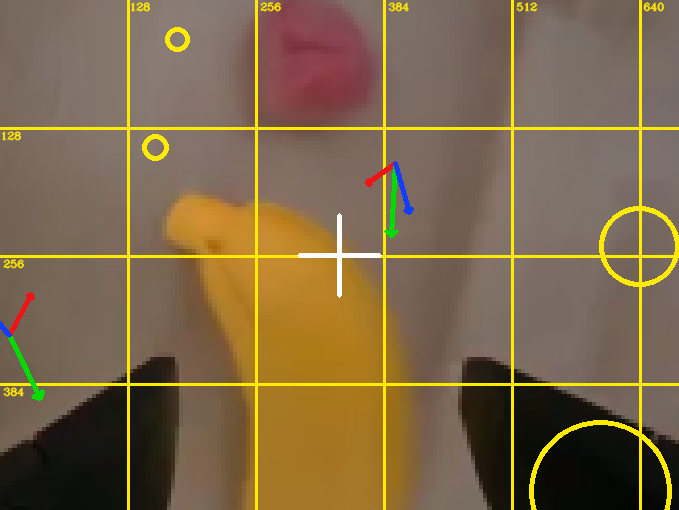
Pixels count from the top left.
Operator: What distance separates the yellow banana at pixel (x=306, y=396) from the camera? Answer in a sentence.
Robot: The range from the camera to the yellow banana at pixel (x=306, y=396) is 13.2cm.
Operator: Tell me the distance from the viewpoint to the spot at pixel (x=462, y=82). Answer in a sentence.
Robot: Seen from the camera, the spot at pixel (x=462, y=82) lies at a depth of 16.8cm.
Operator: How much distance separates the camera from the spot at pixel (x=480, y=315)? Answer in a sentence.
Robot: From the lens, the spot at pixel (x=480, y=315) is about 17.4cm away.
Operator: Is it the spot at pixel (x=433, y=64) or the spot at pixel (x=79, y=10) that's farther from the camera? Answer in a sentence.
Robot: Between the spot at pixel (x=433, y=64) and the spot at pixel (x=79, y=10), the object deeper in the scene is the spot at pixel (x=433, y=64).
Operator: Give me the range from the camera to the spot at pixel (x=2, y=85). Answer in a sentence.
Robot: Judging by eye, the spot at pixel (x=2, y=85) is 12.5cm from the camera.
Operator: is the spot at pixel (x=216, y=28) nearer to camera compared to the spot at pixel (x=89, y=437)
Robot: nope
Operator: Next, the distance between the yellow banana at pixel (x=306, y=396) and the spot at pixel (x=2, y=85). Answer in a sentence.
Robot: The distance of the yellow banana at pixel (x=306, y=396) from the spot at pixel (x=2, y=85) is about 8.9cm.
